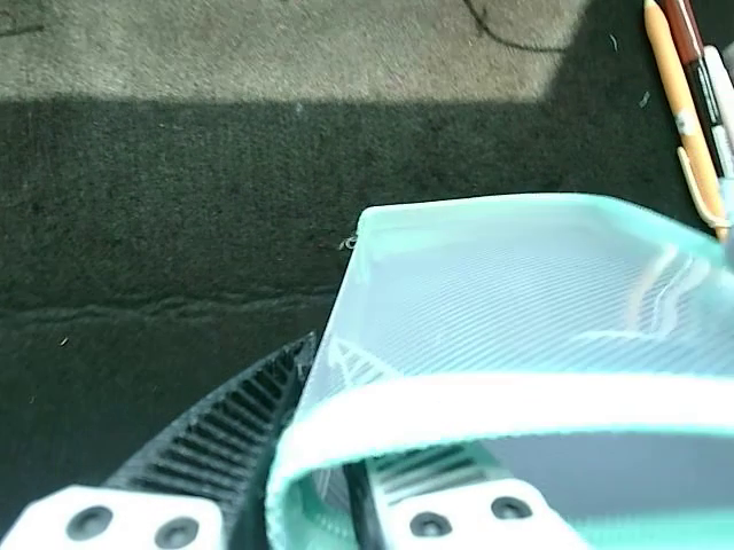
If you measured straight from the white pen at pixel x=723, y=101 to the point at x=358, y=438 with a ruler, what would you get?
about 12 inches
At what distance from the camera does the white pen at pixel x=723, y=101 appear?
about 11 inches
Camera distance of the orange pen at pixel x=682, y=116?
about 11 inches
What's the z-distance of the point at x=294, y=534 from the camera?
about 4 inches
what depth is the dark-covered table at pixel x=173, y=230 at
about 11 inches
How far apart, point to point, are the point at x=208, y=169 and the point at x=710, y=101?
about 11 inches
